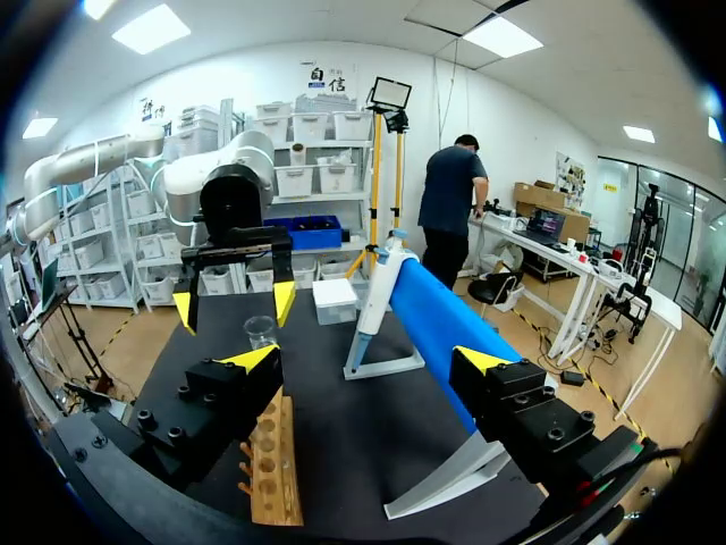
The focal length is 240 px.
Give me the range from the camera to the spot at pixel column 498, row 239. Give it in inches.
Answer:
113.3 in or so.
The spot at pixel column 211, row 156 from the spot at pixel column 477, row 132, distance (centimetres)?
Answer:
Roughly 293.6 cm in a straight line.
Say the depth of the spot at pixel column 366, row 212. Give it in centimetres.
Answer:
233.3 cm, roughly.
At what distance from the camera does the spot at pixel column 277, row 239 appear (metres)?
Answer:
I'd say 0.246 m.
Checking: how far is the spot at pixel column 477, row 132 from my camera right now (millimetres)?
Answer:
It's roughly 2347 mm from the lens.
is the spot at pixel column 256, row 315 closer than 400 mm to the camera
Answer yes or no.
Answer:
no
